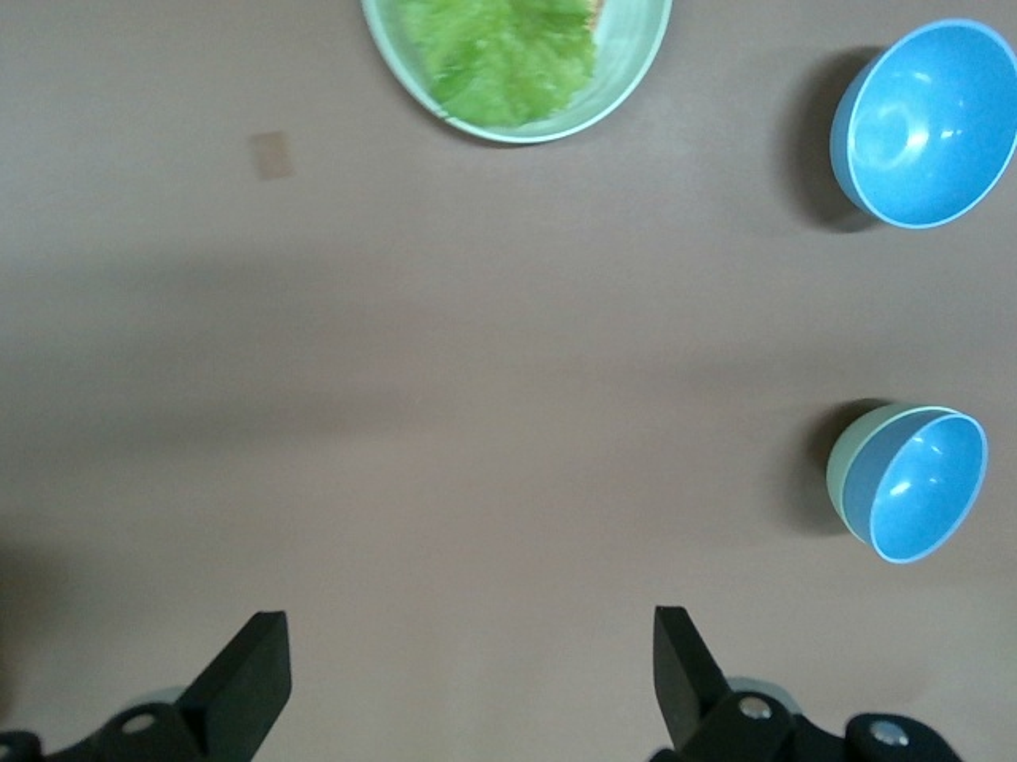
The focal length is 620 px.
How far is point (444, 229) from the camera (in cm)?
44.8
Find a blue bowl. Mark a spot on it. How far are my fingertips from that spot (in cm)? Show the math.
Where the fingertips would meet: at (474, 620), depth ~ 16.4 cm
Blue bowl: at (912, 483), depth ~ 54.9 cm
Ahead = object depth - fingertip depth = 54.9 - 16.4 = 38.5 cm
Right of the fingertips ~ 36.9 cm
Down from the fingertips ~ 2.4 cm
Straight-line distance = sqrt(ahead**2 + right**2 + down**2) = sqrt(38.5**2 + 36.9**2 + 2.4**2) = 53.4 cm
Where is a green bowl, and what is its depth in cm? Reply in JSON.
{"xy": [630, 27], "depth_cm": 42.0}
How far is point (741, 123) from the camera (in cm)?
45.8
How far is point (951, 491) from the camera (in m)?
0.536
